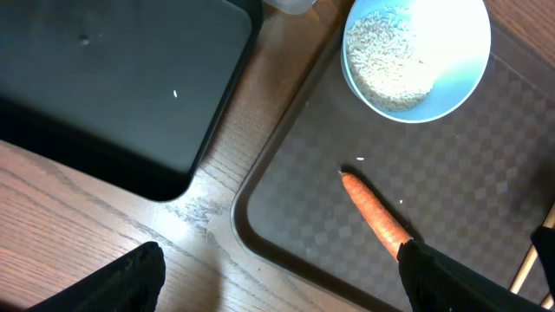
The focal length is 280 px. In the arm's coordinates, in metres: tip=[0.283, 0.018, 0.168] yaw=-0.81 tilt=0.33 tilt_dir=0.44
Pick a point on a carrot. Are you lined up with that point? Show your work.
Carrot: pixel (392, 234)
Spot straight below the gripper: (259, 165)
Offset right in the picture ≈ 0.125 m
Offset up in the picture ≈ -0.063 m
Picture right, in the arm's axes = (cos(yaw), sin(yaw)) = (cos(-0.81), sin(-0.81)) = (0.689, -0.724)
Picture up, in the arm's axes = (-sin(yaw), cos(yaw)) = (0.724, 0.689)
Move = offset right * picture right + offset up * picture up = 0.125 * (0.689, -0.724) + (-0.063) * (0.724, 0.689) = (0.041, -0.134) m
Goal = tip + move = (0.283, 0.018) + (0.041, -0.134) = (0.324, -0.116) m
Length of the move = sqrt(0.041^2 + (-0.134)^2) = 0.140 m
Lined up (within 0.02 m)? 0.140 >= 0.02, so no
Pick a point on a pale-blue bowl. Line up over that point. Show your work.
Pale-blue bowl: pixel (452, 21)
Spot straight below the gripper: (259, 165)
Offset right in the picture ≈ 0.162 m
Offset up in the picture ≈ 0.128 m
Picture right, in the arm's axes = (cos(yaw), sin(yaw)) = (cos(-0.81), sin(-0.81)) = (0.689, -0.724)
Picture up, in the arm's axes = (-sin(yaw), cos(yaw)) = (0.724, 0.689)
Move = offset right * picture right + offset up * picture up = 0.162 * (0.689, -0.724) + 0.128 * (0.724, 0.689) = (0.204, -0.029) m
Goal = tip + move = (0.283, 0.018) + (0.204, -0.029) = (0.487, -0.011) m
Length of the move = sqrt(0.204^2 + (-0.029)^2) = 0.206 m
Lined up before moving (within 0.02 m)? 0.206 >= 0.02, so no
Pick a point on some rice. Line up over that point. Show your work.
Rice: pixel (388, 65)
Spot straight below the gripper: (259, 165)
Offset right in the picture ≈ 0.112 m
Offset up in the picture ≈ 0.092 m
Picture right, in the arm's axes = (cos(yaw), sin(yaw)) = (cos(-0.81), sin(-0.81)) = (0.689, -0.724)
Picture up, in the arm's axes = (-sin(yaw), cos(yaw)) = (0.724, 0.689)
Move = offset right * picture right + offset up * picture up = 0.112 * (0.689, -0.724) + 0.092 * (0.724, 0.689) = (0.144, -0.018) m
Goal = tip + move = (0.283, 0.018) + (0.144, -0.018) = (0.427, 0.000) m
Length of the move = sqrt(0.144^2 + (-0.018)^2) = 0.145 m
Lined up before moving (within 0.02 m)? 0.145 >= 0.02, so no
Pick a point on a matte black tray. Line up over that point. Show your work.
Matte black tray: pixel (122, 68)
Spot straight below the gripper: (259, 165)
Offset right in the picture ≈ -0.121 m
Offset up in the picture ≈ 0.086 m
Picture right, in the arm's axes = (cos(yaw), sin(yaw)) = (cos(-0.81), sin(-0.81)) = (0.689, -0.724)
Picture up, in the arm's axes = (-sin(yaw), cos(yaw)) = (0.724, 0.689)
Move = offset right * picture right + offset up * picture up = -0.121 * (0.689, -0.724) + 0.086 * (0.724, 0.689) = (-0.021, 0.147) m
Goal = tip + move = (0.283, 0.018) + (-0.021, 0.147) = (0.262, 0.165) m
Length of the move = sqrt((-0.021)^2 + 0.147^2) = 0.148 m
Lined up before moving (within 0.02 m)? 0.148 >= 0.02, so no
